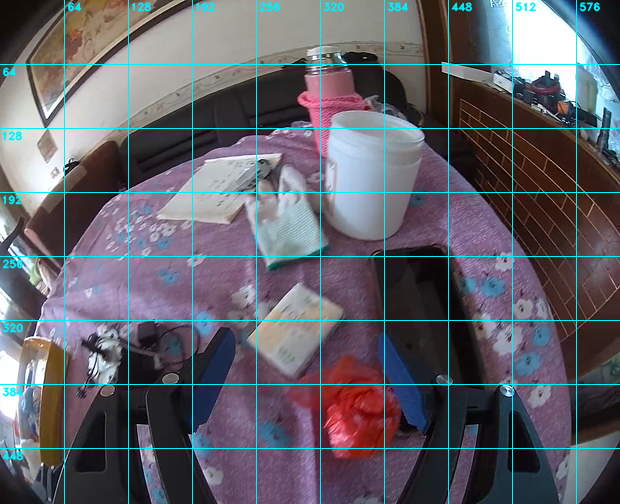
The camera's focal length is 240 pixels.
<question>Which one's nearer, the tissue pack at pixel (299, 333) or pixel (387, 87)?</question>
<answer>the tissue pack at pixel (299, 333)</answer>
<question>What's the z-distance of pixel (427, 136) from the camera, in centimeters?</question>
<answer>81.9 centimeters</answer>
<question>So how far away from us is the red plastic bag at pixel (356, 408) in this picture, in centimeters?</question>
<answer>11.9 centimeters</answer>
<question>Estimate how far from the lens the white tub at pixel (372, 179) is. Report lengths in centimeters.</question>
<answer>17.6 centimeters</answer>
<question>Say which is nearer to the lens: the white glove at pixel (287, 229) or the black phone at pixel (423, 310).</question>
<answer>the black phone</answer>
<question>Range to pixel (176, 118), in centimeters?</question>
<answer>110.2 centimeters</answer>
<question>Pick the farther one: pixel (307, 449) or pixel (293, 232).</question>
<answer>pixel (293, 232)</answer>
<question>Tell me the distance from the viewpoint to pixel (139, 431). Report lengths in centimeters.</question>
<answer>14.7 centimeters</answer>
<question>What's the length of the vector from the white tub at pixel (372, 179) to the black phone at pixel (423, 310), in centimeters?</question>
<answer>11.3 centimeters</answer>
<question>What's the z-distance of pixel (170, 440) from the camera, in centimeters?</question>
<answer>4.3 centimeters</answer>
